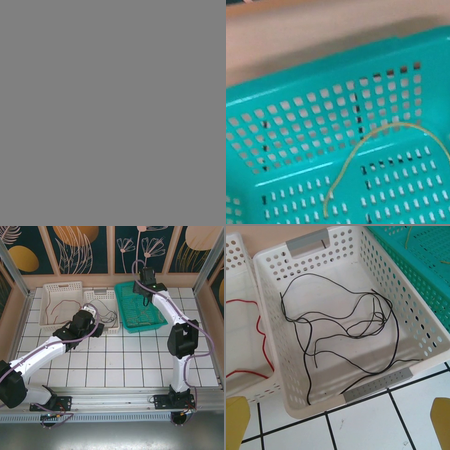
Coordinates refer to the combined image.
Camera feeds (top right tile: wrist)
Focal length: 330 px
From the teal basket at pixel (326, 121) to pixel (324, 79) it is 1.8 inches.
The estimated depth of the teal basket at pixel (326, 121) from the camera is 11.1 inches.
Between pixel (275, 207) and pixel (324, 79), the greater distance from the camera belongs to pixel (275, 207).
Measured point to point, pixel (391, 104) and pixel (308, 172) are 4.1 inches apart.
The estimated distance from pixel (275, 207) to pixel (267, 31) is 6.4 inches.
